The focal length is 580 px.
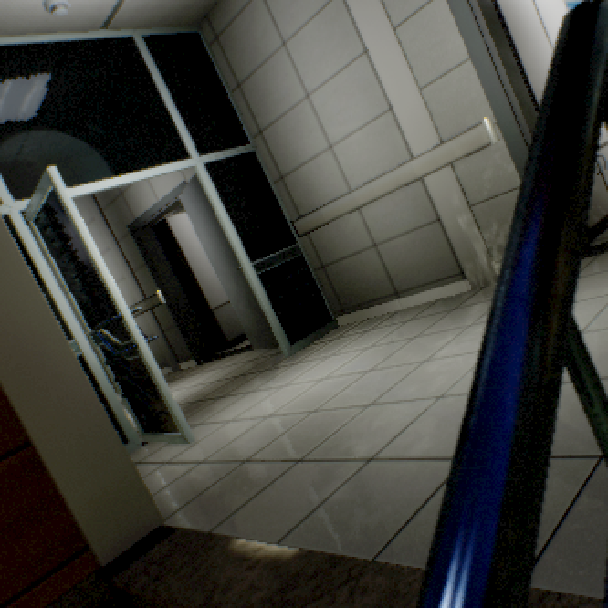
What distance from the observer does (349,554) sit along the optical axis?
174 cm

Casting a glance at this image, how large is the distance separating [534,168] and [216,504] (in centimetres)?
252

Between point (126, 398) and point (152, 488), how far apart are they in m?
1.48

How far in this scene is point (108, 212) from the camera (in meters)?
9.02

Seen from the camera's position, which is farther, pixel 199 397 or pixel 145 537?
pixel 199 397

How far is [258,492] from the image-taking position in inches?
103

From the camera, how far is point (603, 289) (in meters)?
2.98

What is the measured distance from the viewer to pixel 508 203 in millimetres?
4172

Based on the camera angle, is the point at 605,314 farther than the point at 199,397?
No

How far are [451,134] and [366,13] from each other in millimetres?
1147

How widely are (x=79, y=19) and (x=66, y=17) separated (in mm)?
115

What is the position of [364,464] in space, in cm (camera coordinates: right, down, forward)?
(25, 63, 232)

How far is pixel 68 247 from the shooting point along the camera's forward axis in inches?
172

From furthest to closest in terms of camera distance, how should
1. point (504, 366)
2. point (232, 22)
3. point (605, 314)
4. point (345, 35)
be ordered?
point (232, 22) → point (345, 35) → point (605, 314) → point (504, 366)

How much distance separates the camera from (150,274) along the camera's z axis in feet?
29.0

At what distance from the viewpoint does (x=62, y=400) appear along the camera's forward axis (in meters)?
2.72

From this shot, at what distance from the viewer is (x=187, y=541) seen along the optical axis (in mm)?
2477

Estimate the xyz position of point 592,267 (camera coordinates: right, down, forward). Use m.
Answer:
(1.88, -0.24, 3.54)

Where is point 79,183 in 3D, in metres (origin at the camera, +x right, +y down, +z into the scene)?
(-1.74, -0.97, 5.02)

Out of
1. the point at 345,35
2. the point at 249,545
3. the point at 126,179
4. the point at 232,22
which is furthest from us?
the point at 232,22

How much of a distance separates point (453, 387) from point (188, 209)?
5107mm

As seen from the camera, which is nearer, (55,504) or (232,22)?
(55,504)

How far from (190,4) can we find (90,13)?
0.90m
